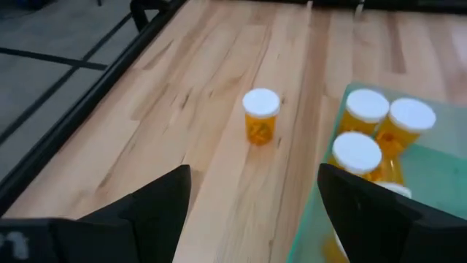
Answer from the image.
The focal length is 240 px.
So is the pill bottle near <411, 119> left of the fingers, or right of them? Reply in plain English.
The pill bottle near <411, 119> lies to the gripper's right.
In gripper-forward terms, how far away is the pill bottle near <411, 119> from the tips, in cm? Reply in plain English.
Along the gripper's pointing direction, the pill bottle near <411, 119> lies ahead of the fingertips by 15 centimetres.
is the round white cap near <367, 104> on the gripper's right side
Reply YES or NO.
YES
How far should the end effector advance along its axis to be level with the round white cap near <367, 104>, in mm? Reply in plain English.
The remaining forward travel before the fingers are even with the round white cap near <367, 104> is 168 millimetres.
